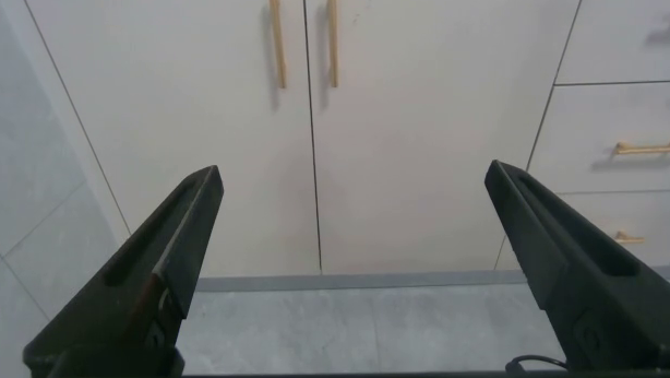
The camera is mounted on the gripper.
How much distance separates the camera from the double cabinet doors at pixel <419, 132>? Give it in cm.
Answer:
~62.3 centimetres
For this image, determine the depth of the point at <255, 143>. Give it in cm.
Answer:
~62.4 centimetres
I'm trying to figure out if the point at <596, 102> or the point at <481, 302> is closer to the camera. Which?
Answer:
the point at <596, 102>
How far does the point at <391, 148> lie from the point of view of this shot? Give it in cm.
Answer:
~63.9 centimetres
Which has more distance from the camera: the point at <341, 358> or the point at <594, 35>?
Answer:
the point at <341, 358>
